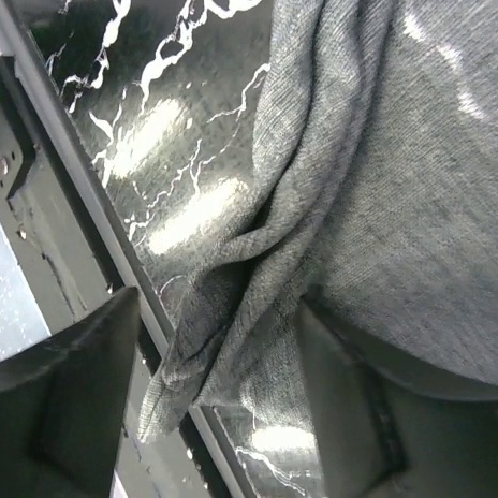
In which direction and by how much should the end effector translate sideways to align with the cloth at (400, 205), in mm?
Right by 58mm.
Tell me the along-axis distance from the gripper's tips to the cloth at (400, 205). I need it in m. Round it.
About 0.01m.
